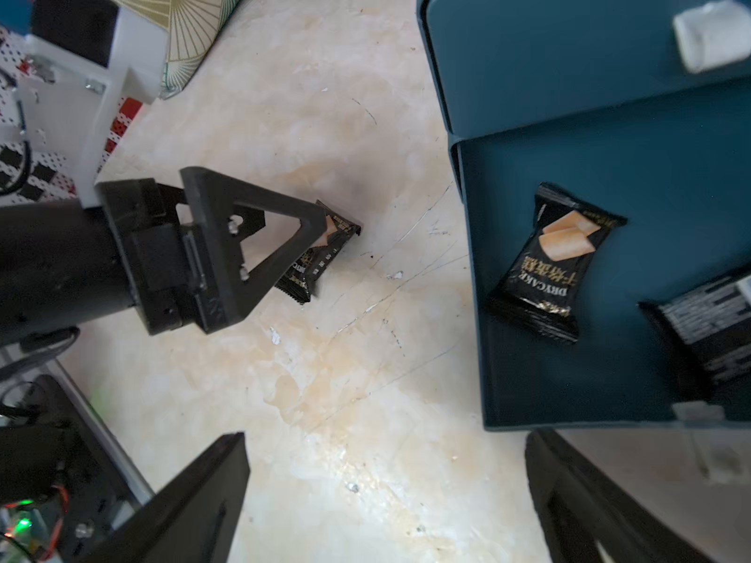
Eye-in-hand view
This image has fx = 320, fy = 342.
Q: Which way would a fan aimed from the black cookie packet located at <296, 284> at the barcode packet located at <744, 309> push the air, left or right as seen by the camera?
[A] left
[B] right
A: B
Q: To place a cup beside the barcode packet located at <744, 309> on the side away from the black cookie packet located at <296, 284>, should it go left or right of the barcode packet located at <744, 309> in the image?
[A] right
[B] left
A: A
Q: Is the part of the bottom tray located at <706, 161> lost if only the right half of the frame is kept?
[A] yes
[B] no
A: B
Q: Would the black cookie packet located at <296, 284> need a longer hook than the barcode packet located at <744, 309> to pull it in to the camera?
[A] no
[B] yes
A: B
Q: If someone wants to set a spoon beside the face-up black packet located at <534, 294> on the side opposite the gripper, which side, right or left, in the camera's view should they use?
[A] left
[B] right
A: B
